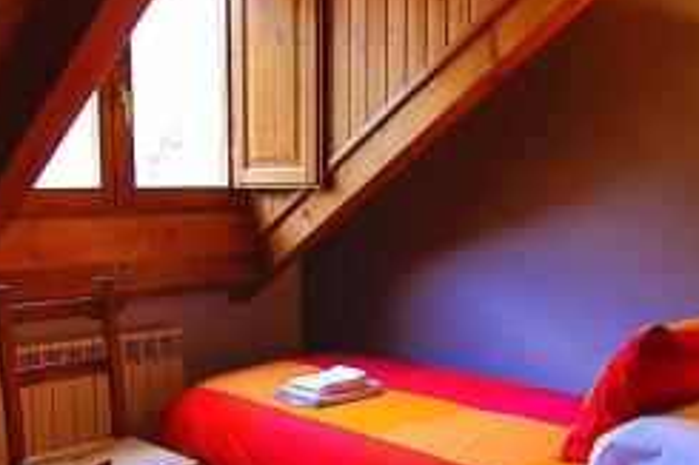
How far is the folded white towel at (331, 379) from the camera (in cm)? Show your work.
Endpoints: (291, 388), (365, 371)
Actual size ≈ 26.2 cm
Apparent size = sqrt((365 - 291)^2 + (388 - 371)^2) = 76 px
Focal length ≈ 880 px
Distance from the camera = focal length * actual size / apparent size = 880 * 26.2 / 76 = 303.4 cm
